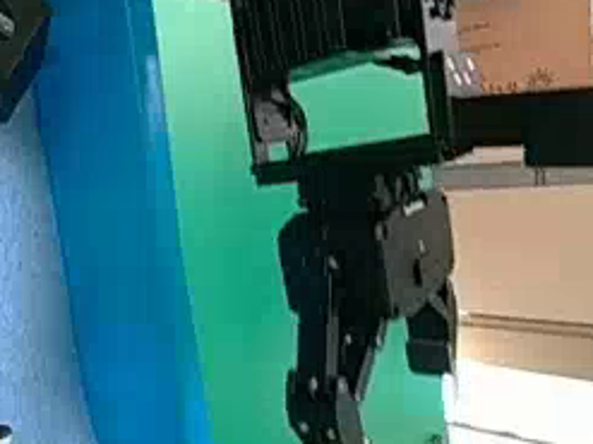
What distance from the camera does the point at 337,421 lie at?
0.22 meters

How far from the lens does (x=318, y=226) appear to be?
0.790 feet

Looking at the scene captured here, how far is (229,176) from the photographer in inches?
19.80

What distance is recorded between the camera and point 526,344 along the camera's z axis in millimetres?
2299

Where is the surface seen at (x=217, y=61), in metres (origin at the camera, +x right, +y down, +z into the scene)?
(-0.076, -0.152, 0.489)

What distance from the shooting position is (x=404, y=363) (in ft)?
2.84

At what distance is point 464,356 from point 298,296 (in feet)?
7.95

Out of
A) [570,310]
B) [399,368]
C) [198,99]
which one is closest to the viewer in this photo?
[198,99]

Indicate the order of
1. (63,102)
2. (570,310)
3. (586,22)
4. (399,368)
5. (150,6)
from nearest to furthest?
(150,6)
(63,102)
(399,368)
(586,22)
(570,310)

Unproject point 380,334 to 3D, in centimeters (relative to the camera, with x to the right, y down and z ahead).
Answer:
(3.8, 5.2, 23.9)

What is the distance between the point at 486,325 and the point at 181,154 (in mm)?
2243

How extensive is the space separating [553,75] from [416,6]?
2.20m

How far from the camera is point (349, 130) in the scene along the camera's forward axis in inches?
28.36

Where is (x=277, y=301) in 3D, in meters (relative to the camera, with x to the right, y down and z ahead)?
(-0.022, 0.087, 0.567)

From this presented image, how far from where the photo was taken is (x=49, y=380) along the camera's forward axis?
0.33 meters

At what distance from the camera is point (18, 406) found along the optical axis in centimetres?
31.2

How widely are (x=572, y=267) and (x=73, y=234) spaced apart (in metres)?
2.26

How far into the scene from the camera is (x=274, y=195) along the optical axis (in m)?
0.56

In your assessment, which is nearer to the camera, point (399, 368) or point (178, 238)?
point (178, 238)

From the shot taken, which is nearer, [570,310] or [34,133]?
[34,133]

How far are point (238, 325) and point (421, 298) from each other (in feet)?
0.96

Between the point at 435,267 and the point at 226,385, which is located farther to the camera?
the point at 226,385

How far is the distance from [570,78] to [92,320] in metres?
2.22
